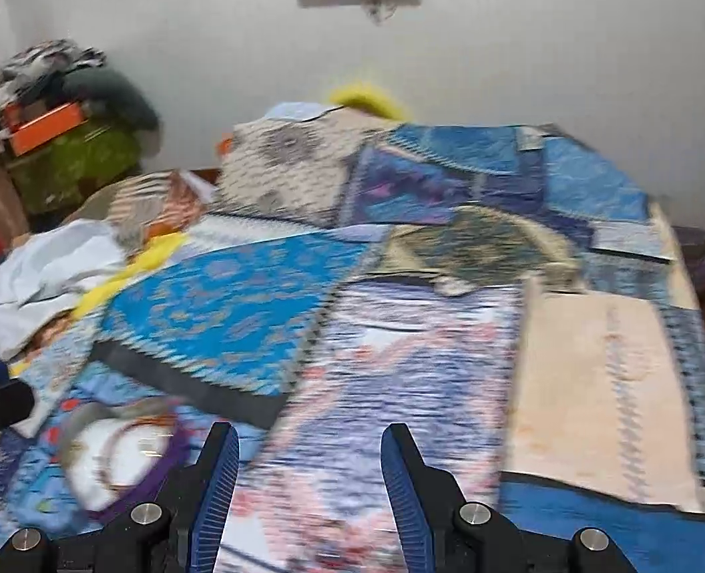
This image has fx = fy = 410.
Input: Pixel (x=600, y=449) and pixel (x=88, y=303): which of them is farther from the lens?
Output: That's pixel (x=88, y=303).
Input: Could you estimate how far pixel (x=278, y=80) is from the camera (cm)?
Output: Around 139.5 cm.
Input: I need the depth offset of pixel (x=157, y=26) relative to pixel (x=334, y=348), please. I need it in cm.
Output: Pixel (x=157, y=26) is farther by 95.0 cm.
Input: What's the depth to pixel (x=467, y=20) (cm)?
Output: Roughly 112.9 cm from the viewpoint.
